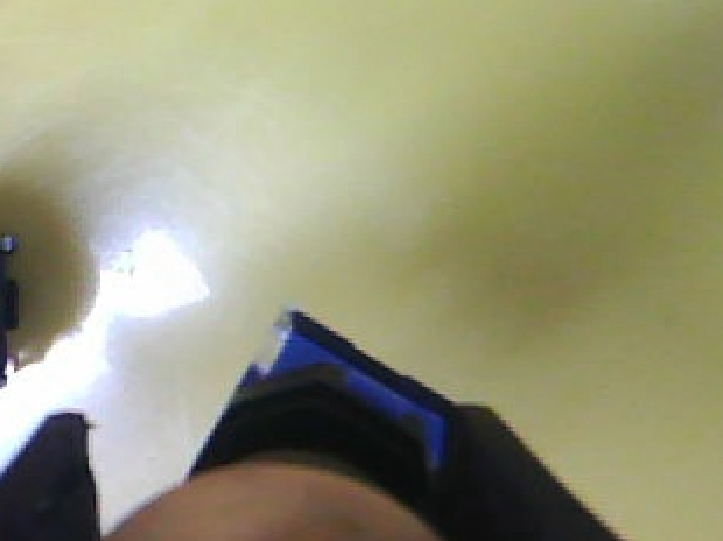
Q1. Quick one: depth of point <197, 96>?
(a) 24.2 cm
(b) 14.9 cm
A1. a

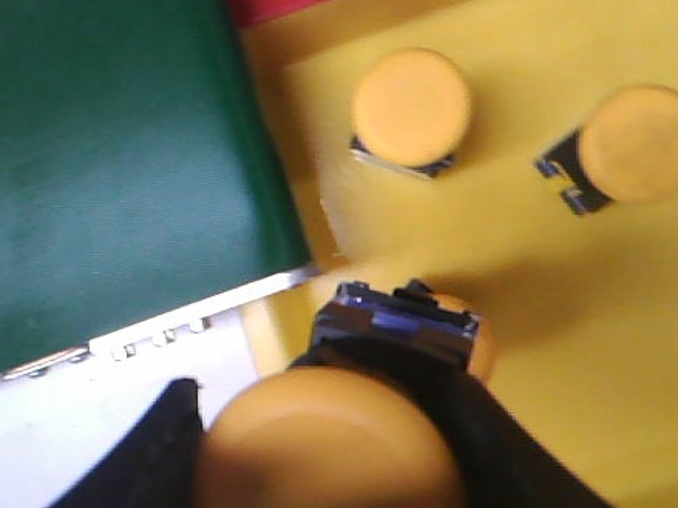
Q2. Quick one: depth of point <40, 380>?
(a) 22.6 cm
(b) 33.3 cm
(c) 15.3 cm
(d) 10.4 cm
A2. b

